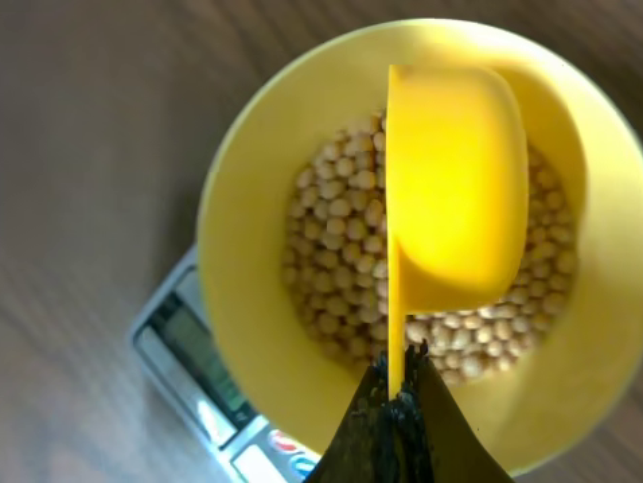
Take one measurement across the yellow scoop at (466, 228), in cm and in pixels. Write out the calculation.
True size ≈ 3.1 cm
Opposite edges: (387, 230), (526, 227)
Size in the image = √((526 − 387)² + (230 − 227)²) = 139 px
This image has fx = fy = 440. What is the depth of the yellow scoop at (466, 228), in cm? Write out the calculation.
Distance = focal length × true size / size in the image = 440 × 3.1 / 139 = 9.8 cm
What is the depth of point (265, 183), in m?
0.138
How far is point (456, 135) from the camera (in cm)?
9.1
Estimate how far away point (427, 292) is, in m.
0.092
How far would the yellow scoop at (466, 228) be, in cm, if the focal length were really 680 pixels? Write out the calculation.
Distance = focal length × true size / size in the image = 680 × 3.1 / 139 = 15.2 cm
